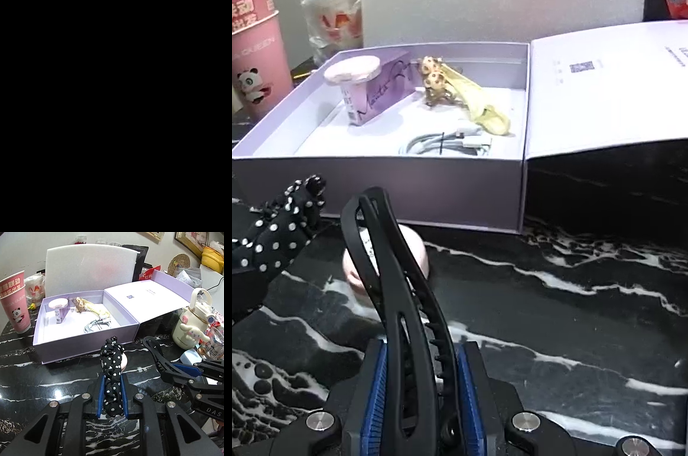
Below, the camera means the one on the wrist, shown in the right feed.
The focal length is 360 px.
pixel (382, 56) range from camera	37.4 cm
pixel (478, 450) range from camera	6.7 cm
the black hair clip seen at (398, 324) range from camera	11.0 cm
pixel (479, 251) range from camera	22.6 cm
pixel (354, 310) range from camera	20.1 cm
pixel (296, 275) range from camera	22.2 cm
